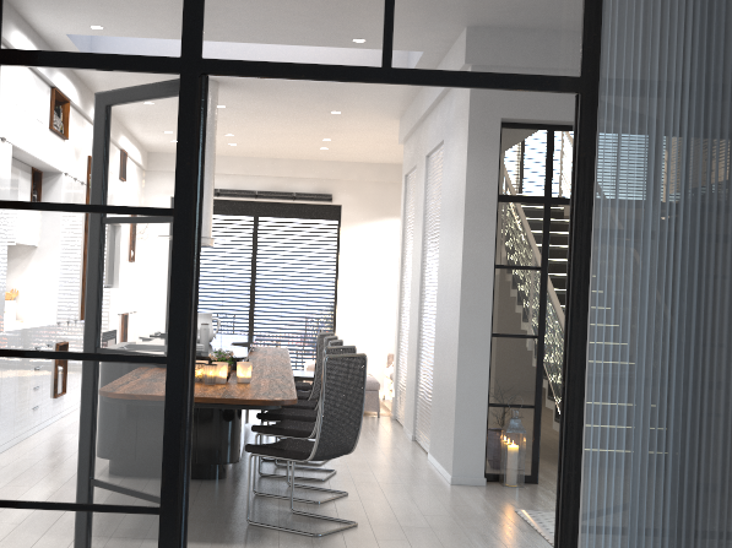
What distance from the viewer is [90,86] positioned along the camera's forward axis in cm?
372

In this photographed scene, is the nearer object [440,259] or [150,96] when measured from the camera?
[150,96]

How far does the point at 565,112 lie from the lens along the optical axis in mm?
8113

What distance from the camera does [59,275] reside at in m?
3.70

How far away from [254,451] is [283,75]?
119 inches

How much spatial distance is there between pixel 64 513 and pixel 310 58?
180 centimetres

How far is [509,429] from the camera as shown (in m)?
8.04

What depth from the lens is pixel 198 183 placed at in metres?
3.73

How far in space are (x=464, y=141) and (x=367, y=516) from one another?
3.01 metres

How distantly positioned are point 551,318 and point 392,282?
6539 mm

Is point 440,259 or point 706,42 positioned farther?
point 440,259

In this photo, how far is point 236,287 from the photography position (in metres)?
16.6

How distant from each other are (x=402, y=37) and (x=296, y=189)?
12.6 m

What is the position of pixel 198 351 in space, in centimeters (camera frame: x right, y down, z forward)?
(-120, 55, 771)

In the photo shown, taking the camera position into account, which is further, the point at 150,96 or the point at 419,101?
the point at 419,101

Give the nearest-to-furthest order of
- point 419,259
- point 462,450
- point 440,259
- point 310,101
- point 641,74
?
point 641,74
point 462,450
point 440,259
point 419,259
point 310,101

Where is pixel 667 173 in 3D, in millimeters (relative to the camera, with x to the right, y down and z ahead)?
(973, -324, 3601)

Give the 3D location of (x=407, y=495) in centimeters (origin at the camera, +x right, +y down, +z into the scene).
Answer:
(28, 152, 744)

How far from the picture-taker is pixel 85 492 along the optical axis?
3700mm

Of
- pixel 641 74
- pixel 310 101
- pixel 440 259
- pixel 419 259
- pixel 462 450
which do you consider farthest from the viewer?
pixel 310 101

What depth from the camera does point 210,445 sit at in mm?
7454

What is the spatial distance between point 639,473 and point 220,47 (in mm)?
2006

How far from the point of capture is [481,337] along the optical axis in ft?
26.4
